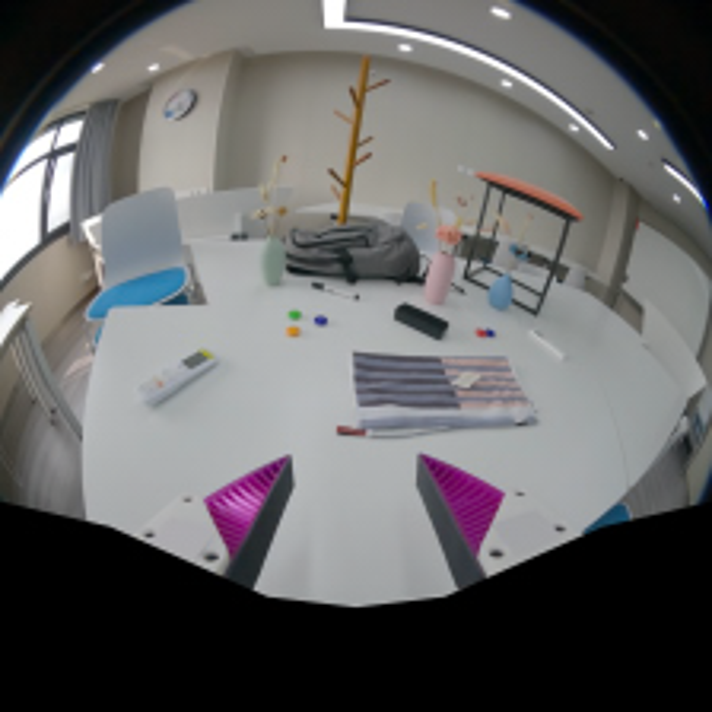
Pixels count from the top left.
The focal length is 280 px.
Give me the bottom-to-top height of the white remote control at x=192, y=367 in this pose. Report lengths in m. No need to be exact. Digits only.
0.03

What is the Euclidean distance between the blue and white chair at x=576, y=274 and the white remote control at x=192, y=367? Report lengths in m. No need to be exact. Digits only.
3.88

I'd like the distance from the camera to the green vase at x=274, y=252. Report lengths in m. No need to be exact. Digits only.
0.70

